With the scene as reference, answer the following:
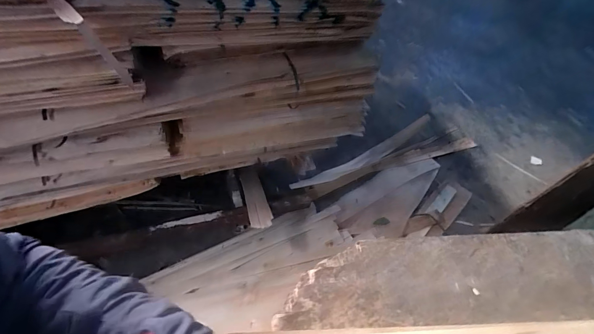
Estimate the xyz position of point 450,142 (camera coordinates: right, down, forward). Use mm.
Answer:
(956, -156, 2035)

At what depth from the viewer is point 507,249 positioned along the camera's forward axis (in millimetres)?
575

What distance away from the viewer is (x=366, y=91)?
1.152 meters

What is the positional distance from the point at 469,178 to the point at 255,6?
5.261 ft

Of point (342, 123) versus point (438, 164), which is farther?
point (438, 164)

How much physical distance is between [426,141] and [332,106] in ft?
3.495

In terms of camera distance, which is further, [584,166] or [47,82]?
[584,166]

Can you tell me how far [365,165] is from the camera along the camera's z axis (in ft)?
5.866

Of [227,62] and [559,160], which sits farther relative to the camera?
[559,160]

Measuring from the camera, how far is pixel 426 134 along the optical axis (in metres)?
2.007

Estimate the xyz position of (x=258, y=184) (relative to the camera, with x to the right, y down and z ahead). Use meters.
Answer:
(-0.163, 0.076, 1.386)

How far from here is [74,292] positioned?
0.269 metres

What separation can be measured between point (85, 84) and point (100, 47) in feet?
0.351

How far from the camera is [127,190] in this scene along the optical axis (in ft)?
3.366

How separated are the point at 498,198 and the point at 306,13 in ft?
4.975

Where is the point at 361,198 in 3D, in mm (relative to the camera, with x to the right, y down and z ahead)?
(321, 156, 1624)

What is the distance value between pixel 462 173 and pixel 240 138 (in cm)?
142.0

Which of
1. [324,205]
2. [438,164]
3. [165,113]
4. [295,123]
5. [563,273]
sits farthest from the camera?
[438,164]

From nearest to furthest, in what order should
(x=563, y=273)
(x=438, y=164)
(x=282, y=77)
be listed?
(x=563, y=273) < (x=282, y=77) < (x=438, y=164)

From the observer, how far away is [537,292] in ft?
1.717

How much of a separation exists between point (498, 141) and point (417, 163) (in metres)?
0.633

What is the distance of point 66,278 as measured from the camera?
0.919 feet

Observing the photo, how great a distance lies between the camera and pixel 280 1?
789 millimetres
